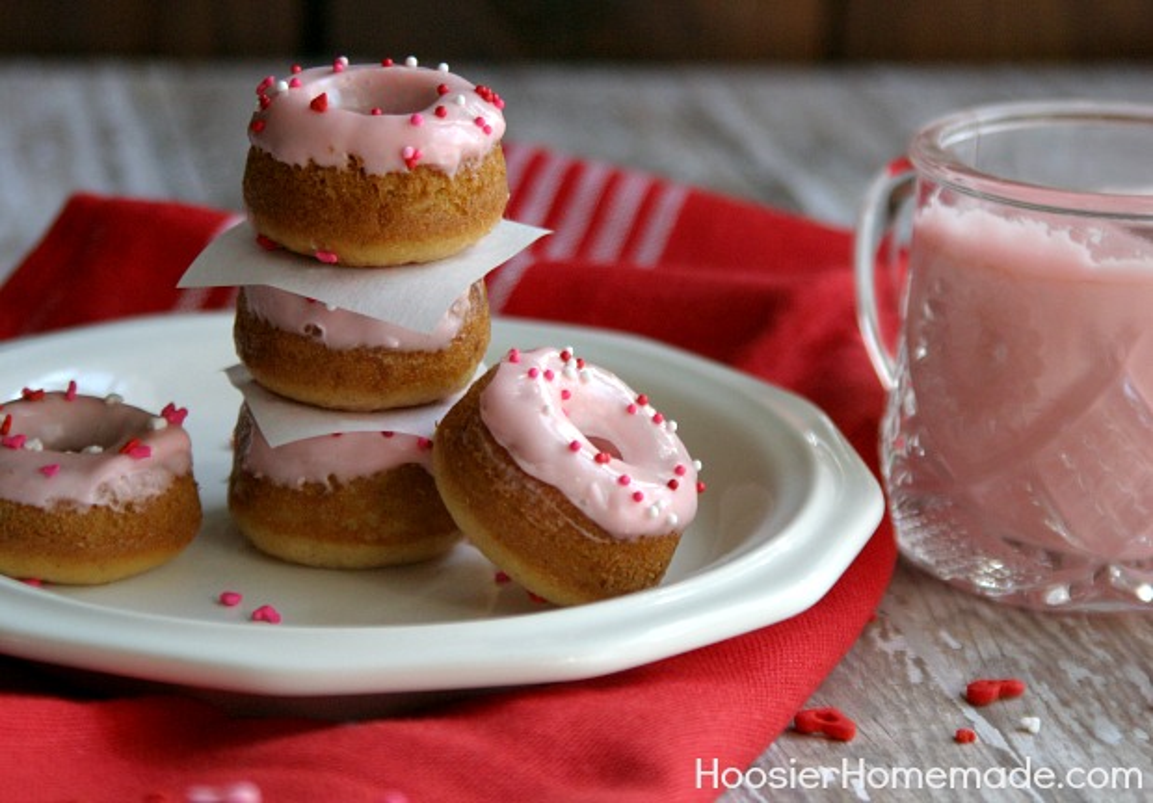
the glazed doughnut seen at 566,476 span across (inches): 2.1
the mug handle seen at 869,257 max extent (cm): 5.4
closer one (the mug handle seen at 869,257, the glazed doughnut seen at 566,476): glazed doughnut
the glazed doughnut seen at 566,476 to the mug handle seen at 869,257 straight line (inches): 5.6
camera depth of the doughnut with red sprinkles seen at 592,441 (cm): 52.8
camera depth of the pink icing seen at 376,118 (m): 0.504
